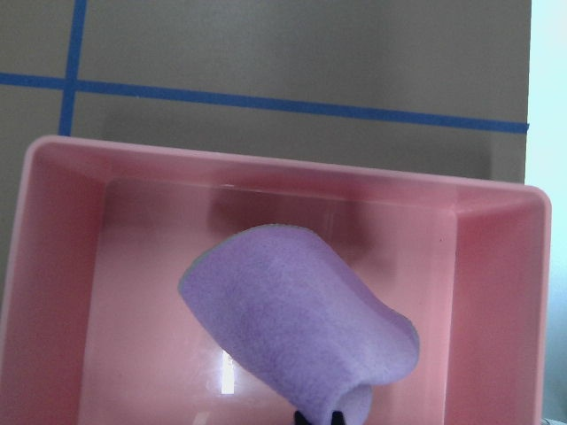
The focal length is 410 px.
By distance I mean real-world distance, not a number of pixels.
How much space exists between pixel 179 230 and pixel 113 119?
0.11m

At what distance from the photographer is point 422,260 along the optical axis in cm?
35.4

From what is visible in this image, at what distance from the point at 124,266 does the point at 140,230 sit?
3.2 centimetres

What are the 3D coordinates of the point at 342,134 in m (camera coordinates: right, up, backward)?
(0.051, 0.068, -0.360)

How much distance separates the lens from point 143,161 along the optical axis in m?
0.28

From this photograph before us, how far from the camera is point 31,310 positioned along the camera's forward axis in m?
0.25

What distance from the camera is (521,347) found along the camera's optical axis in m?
0.27

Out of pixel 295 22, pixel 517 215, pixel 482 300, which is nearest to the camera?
pixel 517 215

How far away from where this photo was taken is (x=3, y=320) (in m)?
0.23

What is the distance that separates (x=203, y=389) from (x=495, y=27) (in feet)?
1.35

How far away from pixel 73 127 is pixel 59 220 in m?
0.11

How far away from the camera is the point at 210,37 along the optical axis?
35.7 centimetres

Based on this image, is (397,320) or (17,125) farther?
(17,125)

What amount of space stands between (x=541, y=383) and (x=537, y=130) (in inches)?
8.94

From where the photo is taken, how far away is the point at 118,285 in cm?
33.6

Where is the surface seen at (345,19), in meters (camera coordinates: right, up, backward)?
(0.055, 0.171, -0.366)

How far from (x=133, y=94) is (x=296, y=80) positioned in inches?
5.54

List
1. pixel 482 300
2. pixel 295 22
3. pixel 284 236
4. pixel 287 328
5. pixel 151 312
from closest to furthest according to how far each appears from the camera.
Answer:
pixel 287 328, pixel 284 236, pixel 482 300, pixel 151 312, pixel 295 22

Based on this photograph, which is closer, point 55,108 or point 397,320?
point 397,320

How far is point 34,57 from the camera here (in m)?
0.35

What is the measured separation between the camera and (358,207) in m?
0.35

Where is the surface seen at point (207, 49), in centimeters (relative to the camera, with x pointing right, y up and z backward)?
(-6.7, 14.1, -35.6)

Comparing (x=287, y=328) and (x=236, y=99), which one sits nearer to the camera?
(x=287, y=328)
